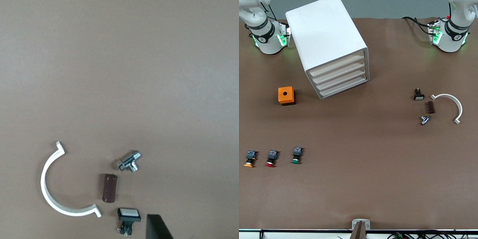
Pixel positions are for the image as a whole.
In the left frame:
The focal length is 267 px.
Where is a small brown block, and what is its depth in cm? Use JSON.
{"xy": [108, 187], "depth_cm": 60.6}
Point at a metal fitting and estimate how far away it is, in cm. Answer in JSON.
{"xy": [129, 161], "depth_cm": 60.6}
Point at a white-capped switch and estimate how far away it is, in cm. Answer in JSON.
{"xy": [128, 218], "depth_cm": 60.9}
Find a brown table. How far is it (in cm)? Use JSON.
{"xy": [69, 50], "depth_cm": 58.1}
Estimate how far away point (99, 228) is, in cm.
64.1
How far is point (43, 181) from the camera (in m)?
0.601
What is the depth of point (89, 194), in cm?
62.8
